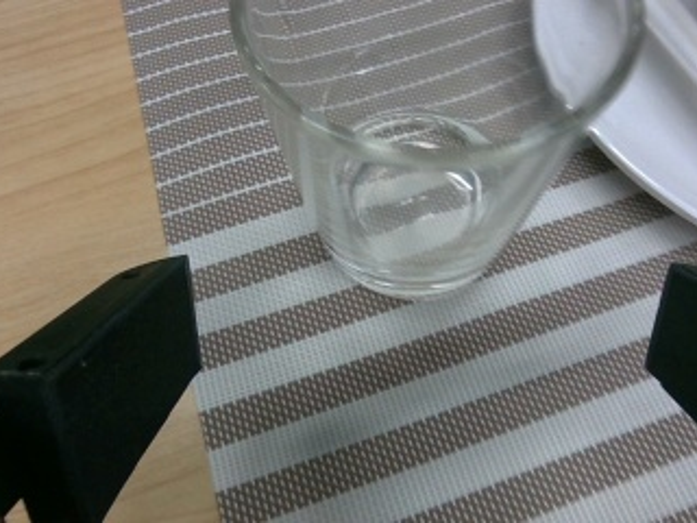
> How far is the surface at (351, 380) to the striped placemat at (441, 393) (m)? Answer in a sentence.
That's roughly 0.027 m.
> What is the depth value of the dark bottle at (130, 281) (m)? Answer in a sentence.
The camera can't see the dark bottle from here.
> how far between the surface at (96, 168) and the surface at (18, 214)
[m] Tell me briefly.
Around 0.030 m.
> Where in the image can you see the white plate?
(680, 186)
